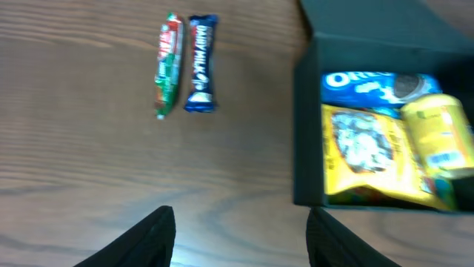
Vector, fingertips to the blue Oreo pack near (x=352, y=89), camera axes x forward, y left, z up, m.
(0.197, -0.140, 0.088)
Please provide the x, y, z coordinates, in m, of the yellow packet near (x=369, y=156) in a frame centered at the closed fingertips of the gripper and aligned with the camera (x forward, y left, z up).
(0.159, -0.140, 0.010)
